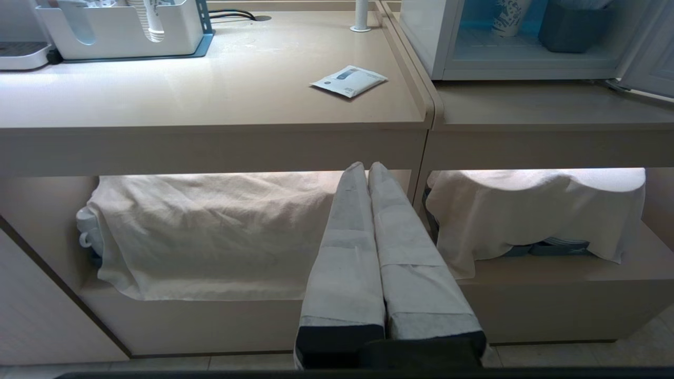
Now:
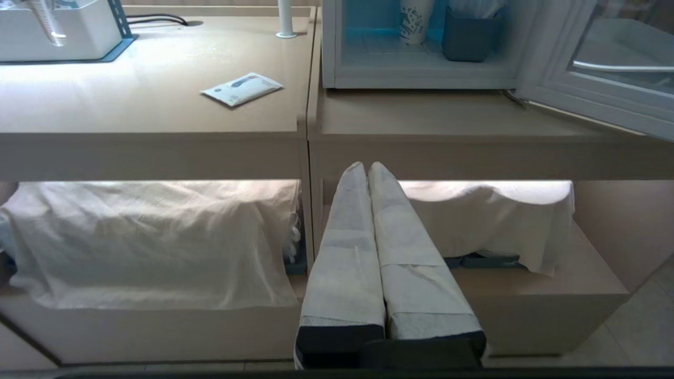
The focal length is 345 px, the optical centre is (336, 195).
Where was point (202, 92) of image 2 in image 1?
[312, 85]
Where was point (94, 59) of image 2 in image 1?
[187, 54]
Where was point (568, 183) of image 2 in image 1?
[643, 171]
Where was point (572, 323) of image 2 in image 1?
[635, 308]
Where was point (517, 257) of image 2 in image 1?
[586, 244]
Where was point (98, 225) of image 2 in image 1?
[183, 218]
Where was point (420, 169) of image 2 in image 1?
[529, 158]
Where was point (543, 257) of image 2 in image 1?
[615, 243]
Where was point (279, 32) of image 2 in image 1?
[353, 26]
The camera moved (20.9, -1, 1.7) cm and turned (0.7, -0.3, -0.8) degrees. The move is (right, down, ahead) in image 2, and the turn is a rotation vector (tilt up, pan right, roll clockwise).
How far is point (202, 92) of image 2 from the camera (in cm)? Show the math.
Same point in image 1: (312, 85)
Lens distortion: small
With the camera's turn undone = (312, 85) rotated by (-0.7, 0.3, 0.8) degrees = (315, 89)
Parallax in x = 315 - 202 = 113 px
Pixels from centre = 315 - 336 = -21 px
Depth = (focal length * move right - pixels from centre * move ahead) / parallax = (345 * 20.9 - (-21) * 1.7) / 113 = (7210.5 - (-35.7)) / 113 = 7246.2 / 113 = 64.1 cm
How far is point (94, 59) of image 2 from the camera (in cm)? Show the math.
Same point in image 1: (187, 54)
Lens distortion: small
With the camera's turn undone = (187, 54) rotated by (-0.7, 0.3, 0.8) degrees = (192, 57)
Parallax in x = 192 - 94 = 98 px
Pixels from centre = 192 - 336 = -144 px
Depth = (focal length * move right - pixels from centre * move ahead) / parallax = (345 * 20.9 - (-144) * 1.7) / 98 = (7210.5 - (-244.8)) / 98 = 7455.3 / 98 = 76.1 cm
